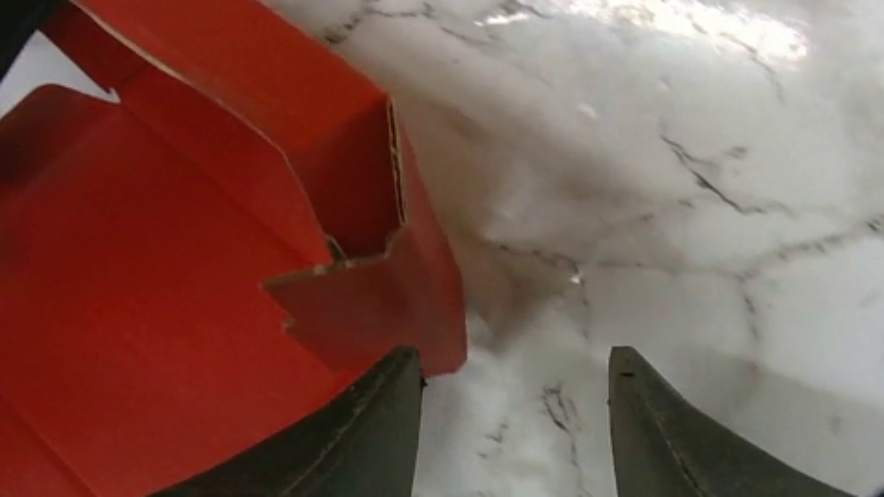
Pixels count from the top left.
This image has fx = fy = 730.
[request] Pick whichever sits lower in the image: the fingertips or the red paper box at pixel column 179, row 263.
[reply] the fingertips
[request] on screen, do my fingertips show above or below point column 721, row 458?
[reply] above
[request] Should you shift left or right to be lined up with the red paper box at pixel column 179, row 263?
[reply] left
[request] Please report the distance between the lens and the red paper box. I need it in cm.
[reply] 20.0
